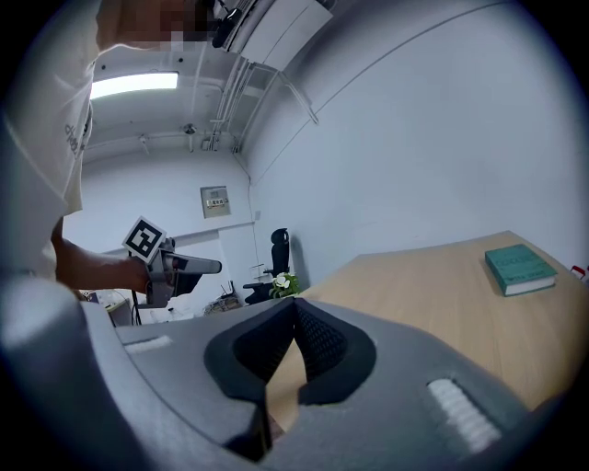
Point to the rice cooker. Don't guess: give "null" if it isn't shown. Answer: null
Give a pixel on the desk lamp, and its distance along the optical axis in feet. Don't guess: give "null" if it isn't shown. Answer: null
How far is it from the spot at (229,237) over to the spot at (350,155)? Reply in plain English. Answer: About 6.7 ft.
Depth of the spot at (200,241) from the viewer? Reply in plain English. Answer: 6.4 ft.
